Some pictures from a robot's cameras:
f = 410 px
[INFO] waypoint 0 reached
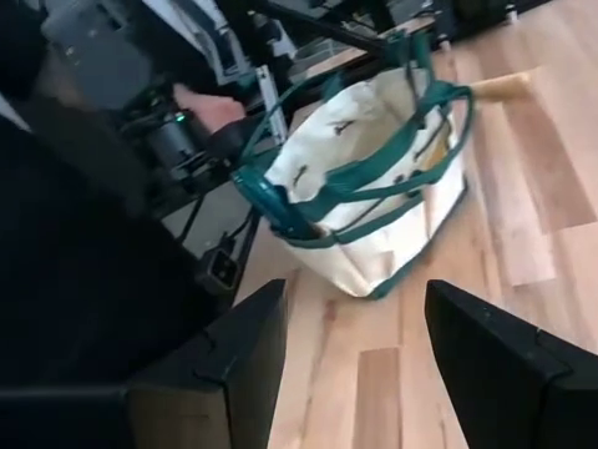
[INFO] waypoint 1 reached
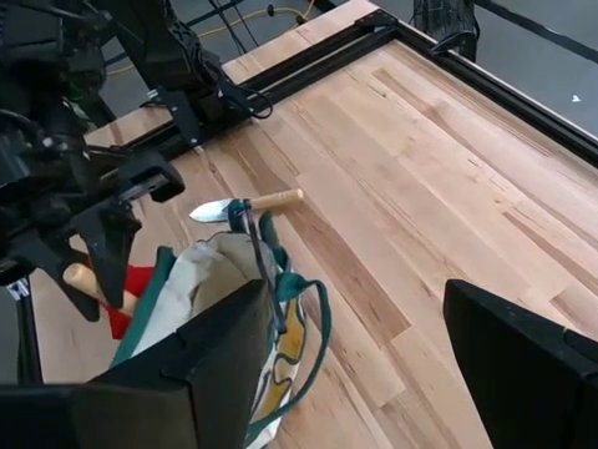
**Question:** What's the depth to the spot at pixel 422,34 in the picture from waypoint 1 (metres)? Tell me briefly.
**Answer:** 0.700m from the camera.

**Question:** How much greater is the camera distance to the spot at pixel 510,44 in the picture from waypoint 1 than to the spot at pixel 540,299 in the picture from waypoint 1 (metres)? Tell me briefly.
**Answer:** About 1.625m further away.

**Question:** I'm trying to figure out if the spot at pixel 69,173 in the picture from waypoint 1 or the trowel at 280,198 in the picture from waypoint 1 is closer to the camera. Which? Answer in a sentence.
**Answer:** The spot at pixel 69,173 in the picture from waypoint 1 is in front.

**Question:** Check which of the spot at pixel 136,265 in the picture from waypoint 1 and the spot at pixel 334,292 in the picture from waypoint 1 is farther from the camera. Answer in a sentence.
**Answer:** I think the spot at pixel 136,265 in the picture from waypoint 1.

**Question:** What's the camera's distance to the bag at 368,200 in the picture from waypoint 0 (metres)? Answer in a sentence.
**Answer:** That's 0.317m.

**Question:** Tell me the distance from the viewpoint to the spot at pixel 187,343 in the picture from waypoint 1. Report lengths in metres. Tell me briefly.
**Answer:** Around 0.070m.

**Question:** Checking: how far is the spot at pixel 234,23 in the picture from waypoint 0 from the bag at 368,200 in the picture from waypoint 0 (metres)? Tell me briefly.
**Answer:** ~0.552m

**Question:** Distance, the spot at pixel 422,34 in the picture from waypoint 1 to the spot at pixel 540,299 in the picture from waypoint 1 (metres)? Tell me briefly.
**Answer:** 0.509m

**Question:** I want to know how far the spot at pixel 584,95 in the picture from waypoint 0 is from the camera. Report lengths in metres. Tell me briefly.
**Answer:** Approximately 0.431m.

